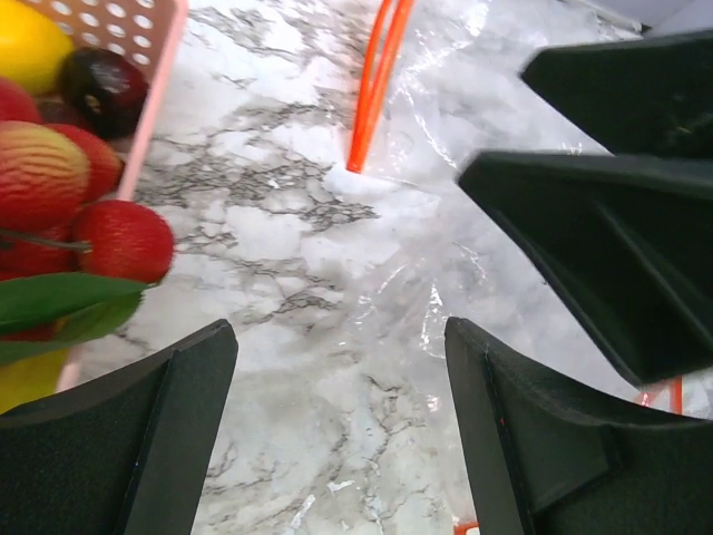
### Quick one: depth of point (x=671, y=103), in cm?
16.9 cm

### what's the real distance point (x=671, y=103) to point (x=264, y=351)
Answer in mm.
258 mm

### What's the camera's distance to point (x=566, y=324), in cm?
44.3 cm

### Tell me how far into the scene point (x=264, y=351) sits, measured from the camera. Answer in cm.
29.9 cm

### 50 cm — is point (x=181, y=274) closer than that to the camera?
yep

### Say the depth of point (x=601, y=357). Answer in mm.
455 mm

